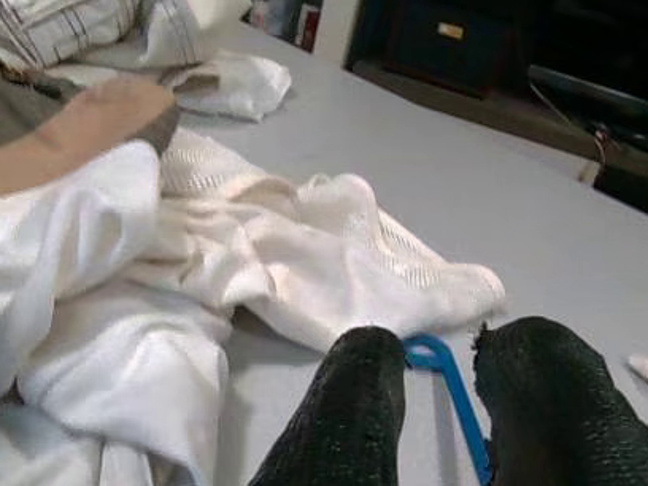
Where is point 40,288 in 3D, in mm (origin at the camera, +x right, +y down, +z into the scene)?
(-83, 14, 198)

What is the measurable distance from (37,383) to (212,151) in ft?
0.481

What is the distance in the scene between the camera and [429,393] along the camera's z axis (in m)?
0.276

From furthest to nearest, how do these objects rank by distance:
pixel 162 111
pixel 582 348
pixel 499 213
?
pixel 499 213 > pixel 162 111 > pixel 582 348

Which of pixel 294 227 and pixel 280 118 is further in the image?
pixel 280 118

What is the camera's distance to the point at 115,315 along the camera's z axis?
0.704ft

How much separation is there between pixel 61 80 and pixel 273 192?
0.340 feet

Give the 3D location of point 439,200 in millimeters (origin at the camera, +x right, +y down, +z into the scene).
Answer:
(90, -32, 493)

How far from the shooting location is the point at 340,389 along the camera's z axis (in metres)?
0.078

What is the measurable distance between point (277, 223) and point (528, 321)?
21.0 cm

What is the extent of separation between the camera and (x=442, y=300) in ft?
1.094

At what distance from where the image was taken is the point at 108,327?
21.3 centimetres

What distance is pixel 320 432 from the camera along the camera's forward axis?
7.0cm

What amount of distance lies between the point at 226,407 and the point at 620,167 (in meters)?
1.226

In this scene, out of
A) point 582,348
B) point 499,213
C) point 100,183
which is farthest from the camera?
point 499,213

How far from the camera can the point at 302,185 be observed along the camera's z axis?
0.453 m

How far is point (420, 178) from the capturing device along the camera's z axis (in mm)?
530

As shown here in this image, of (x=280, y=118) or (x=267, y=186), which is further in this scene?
(x=280, y=118)

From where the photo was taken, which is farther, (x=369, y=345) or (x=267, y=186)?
(x=267, y=186)

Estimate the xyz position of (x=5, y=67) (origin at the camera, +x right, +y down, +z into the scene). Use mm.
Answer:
(-134, -74, 291)

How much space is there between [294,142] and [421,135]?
0.547 ft

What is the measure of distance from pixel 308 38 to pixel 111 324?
116.7 cm

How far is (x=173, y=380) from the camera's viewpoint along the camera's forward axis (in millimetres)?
205
